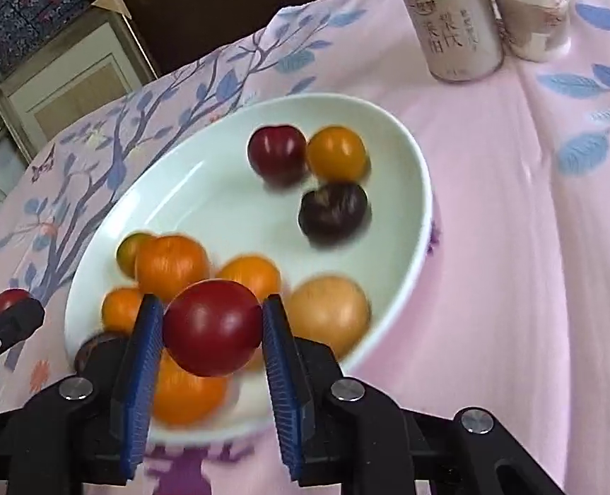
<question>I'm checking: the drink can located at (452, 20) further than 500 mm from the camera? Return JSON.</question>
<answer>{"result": false}</answer>
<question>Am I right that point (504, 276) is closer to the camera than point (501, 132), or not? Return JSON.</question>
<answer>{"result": true}</answer>
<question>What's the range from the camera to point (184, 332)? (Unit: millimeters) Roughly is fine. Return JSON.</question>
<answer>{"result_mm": 123}</answer>
